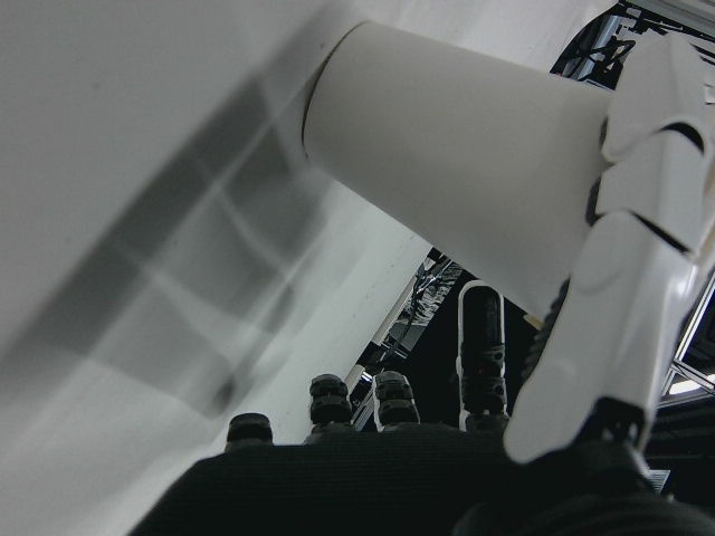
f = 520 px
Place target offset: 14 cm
Operator: Could you estimate how far the surface at 48,262 is from the camera?
Robot: 10.8 cm
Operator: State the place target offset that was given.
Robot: The place target offset is 14 cm.
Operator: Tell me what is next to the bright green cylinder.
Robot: The cylinder is white, not green; a robotic hand is next to it.
Operator: Would the cup wall at 448,144 be more than 10 cm from the camera in this shot? Return a boolean.
Robot: True
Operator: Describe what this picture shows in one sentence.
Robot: A robotic hand with black and white fingers is next to a plain white cylindrical object on a pale surface, with dark equipment and cables in the background.
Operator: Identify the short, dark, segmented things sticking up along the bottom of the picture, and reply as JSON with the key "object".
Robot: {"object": "robotic fingers"}
